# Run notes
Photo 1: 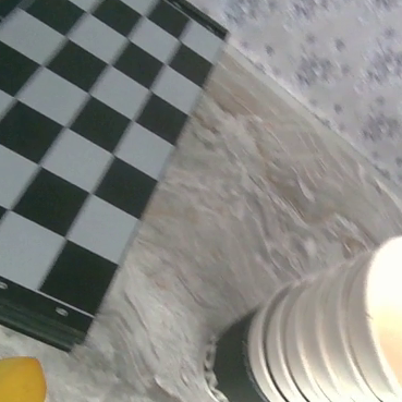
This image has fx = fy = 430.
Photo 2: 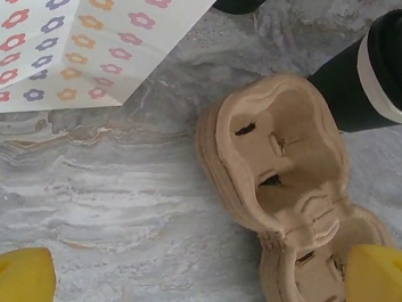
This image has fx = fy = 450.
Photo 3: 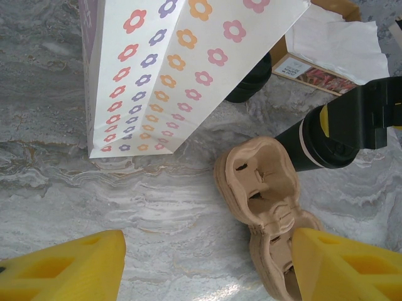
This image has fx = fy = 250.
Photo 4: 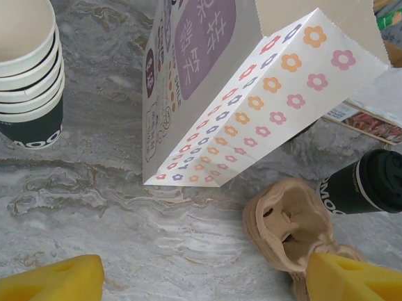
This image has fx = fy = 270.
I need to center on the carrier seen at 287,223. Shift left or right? right
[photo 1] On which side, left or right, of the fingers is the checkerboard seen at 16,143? left
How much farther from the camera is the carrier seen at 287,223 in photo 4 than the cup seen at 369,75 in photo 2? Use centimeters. 5.3 centimetres
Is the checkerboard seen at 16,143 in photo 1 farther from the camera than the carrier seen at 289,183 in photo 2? no
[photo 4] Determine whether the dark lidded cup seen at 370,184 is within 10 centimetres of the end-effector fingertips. no
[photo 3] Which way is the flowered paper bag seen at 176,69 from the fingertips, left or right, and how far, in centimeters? left: 2.3 centimetres
